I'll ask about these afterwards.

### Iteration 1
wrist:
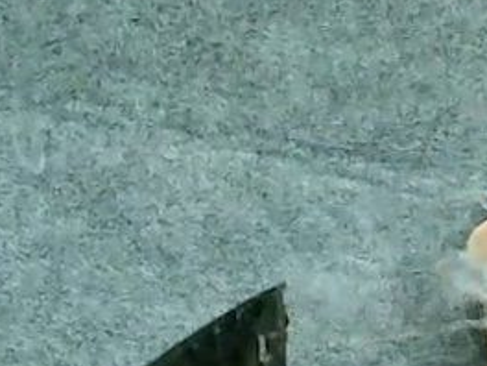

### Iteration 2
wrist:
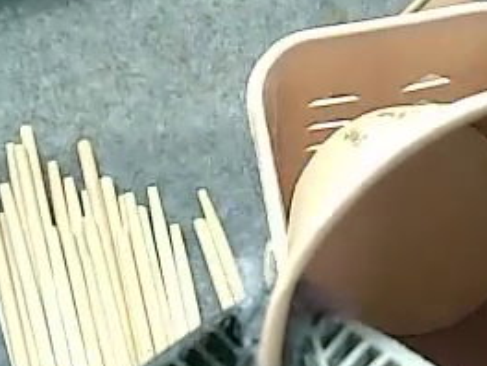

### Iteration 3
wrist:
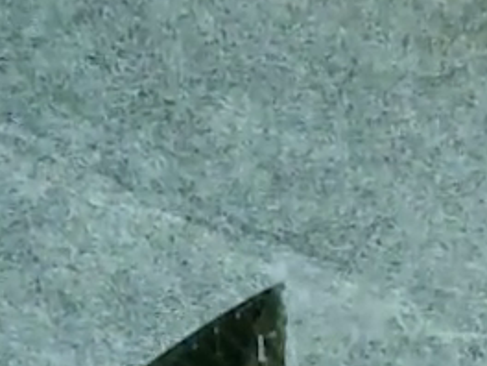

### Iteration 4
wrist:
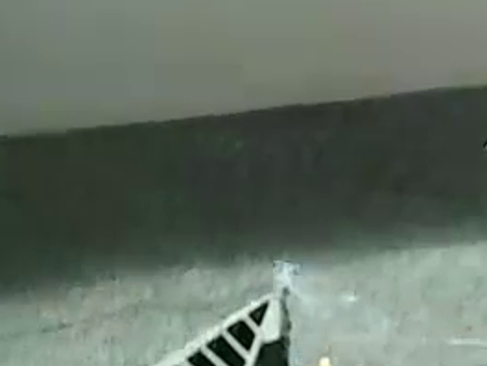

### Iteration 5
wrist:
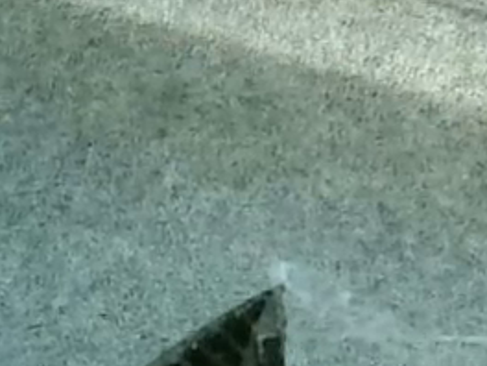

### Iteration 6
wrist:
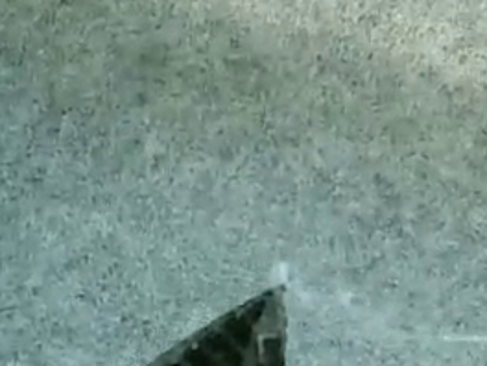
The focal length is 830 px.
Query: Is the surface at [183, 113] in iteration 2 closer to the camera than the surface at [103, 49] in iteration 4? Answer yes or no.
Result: Yes
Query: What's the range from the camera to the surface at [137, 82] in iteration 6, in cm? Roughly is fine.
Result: 28cm
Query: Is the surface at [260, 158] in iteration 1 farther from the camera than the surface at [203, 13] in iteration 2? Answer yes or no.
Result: No
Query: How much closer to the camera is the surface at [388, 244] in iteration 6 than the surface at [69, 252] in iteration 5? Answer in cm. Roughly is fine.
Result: 4cm
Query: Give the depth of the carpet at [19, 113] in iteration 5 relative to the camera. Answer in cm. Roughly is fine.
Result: 31cm
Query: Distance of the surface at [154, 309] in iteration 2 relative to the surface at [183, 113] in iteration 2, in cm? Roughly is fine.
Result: 8cm
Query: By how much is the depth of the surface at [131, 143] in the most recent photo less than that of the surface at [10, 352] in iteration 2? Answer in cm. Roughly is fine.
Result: 5cm
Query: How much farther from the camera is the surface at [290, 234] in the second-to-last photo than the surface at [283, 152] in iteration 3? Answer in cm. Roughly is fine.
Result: 7cm
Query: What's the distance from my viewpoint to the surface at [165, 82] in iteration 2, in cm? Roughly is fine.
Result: 36cm
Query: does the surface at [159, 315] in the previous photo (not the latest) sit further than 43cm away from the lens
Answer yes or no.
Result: No
